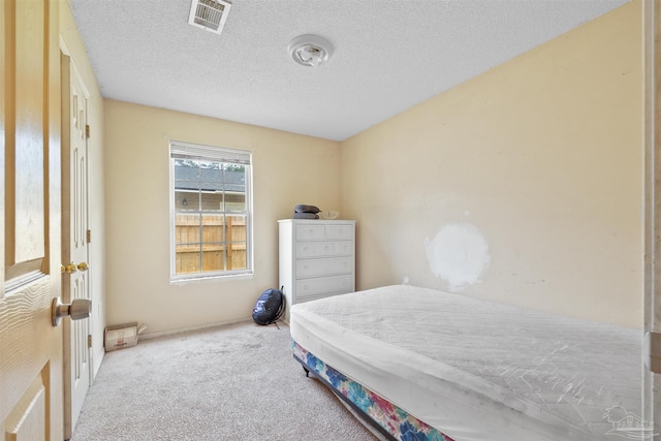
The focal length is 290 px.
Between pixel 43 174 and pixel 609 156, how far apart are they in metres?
2.64

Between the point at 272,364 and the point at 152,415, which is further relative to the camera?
the point at 272,364

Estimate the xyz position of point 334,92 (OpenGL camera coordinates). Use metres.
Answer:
(0.03, 1.23, -2.79)

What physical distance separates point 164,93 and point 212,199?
4.05 feet

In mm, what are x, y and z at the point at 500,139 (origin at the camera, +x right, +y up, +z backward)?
(1380, 655, -2355)

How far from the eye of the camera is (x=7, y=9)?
51cm

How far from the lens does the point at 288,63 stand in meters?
2.29

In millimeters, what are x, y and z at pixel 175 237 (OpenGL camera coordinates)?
(-1765, -188, -3291)

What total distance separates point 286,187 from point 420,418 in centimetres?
308

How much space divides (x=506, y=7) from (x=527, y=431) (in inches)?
85.6

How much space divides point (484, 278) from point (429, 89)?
5.88 feet

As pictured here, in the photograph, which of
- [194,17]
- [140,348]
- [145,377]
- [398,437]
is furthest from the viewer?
[140,348]

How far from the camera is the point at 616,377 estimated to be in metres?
1.17

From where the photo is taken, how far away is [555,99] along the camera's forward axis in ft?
6.68

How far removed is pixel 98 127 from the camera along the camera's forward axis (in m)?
2.59

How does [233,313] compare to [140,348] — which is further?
[233,313]

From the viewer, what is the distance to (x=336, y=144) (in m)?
4.33

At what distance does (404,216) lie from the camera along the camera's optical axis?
3.25m

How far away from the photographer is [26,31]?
575 mm

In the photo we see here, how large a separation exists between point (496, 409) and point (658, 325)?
881 millimetres

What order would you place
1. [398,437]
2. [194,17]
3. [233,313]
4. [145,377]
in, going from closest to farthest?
[398,437] → [194,17] → [145,377] → [233,313]

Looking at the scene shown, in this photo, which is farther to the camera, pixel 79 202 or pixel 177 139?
pixel 177 139

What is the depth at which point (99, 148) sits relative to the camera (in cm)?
262
